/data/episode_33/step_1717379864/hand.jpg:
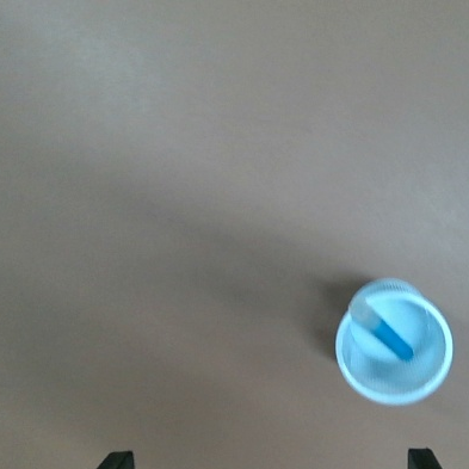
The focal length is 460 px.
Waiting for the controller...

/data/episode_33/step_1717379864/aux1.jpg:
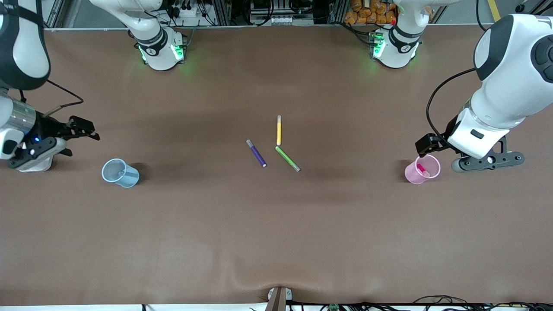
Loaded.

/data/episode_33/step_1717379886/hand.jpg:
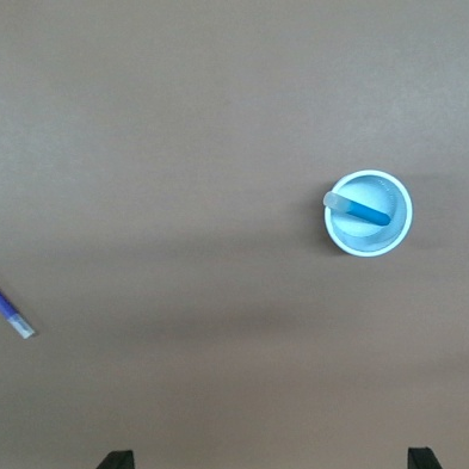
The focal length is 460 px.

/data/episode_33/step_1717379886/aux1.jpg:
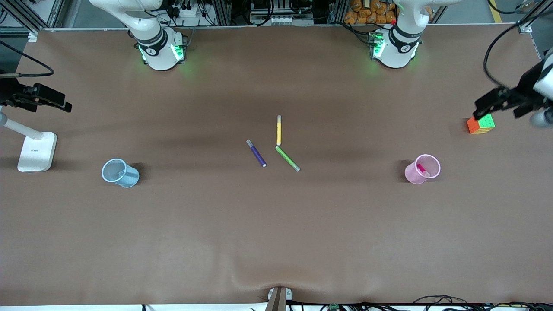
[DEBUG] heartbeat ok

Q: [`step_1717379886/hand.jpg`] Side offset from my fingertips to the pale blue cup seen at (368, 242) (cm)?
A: right 9.0 centimetres
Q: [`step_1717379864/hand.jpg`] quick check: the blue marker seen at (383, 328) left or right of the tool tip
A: right
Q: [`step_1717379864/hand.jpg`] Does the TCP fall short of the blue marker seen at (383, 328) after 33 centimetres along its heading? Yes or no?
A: no
